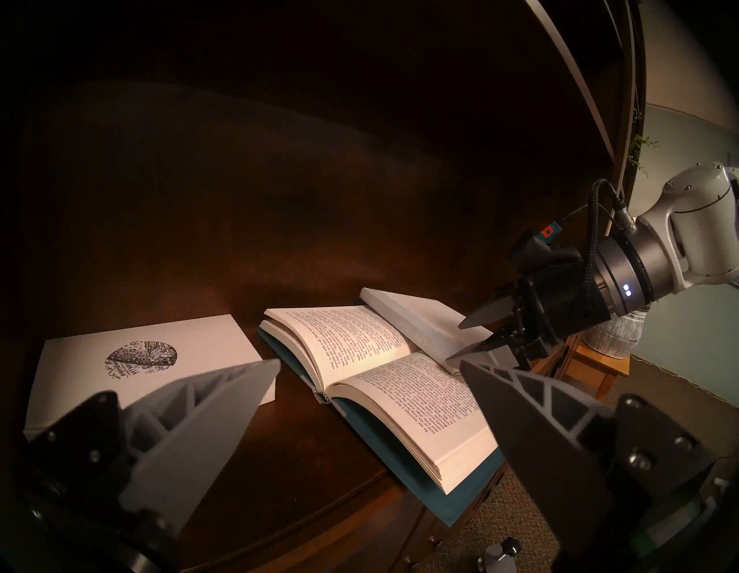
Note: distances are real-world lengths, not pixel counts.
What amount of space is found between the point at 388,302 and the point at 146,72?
423 mm

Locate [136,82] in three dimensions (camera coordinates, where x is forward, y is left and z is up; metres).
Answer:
(0.220, 0.238, 0.211)

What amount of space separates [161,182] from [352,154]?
0.871 ft

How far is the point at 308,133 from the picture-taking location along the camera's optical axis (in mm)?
365

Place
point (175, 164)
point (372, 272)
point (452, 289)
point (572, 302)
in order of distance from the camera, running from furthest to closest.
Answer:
point (452, 289) → point (372, 272) → point (175, 164) → point (572, 302)

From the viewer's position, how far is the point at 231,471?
0.202 meters

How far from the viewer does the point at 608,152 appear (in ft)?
1.389

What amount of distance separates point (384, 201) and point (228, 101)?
28.7 centimetres

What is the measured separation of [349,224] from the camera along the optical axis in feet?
1.526

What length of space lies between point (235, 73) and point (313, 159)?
0.143 m

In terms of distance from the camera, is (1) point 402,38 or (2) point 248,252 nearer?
(1) point 402,38

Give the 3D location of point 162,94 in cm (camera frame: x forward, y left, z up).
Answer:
(24.3, 21.7, 20.4)

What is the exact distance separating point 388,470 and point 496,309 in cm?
23.5

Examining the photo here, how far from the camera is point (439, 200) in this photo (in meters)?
0.590

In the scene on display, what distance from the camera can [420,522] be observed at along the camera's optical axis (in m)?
0.328

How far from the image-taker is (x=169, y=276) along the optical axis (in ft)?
1.044

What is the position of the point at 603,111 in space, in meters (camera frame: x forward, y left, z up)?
(0.474, -0.493, 0.371)

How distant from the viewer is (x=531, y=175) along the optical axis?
2.027 feet

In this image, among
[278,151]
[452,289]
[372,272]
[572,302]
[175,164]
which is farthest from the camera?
[452,289]

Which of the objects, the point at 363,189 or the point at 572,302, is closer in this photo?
the point at 572,302

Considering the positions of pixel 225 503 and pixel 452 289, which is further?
pixel 452 289

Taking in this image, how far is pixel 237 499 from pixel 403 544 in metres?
0.288

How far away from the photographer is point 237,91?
0.290 m
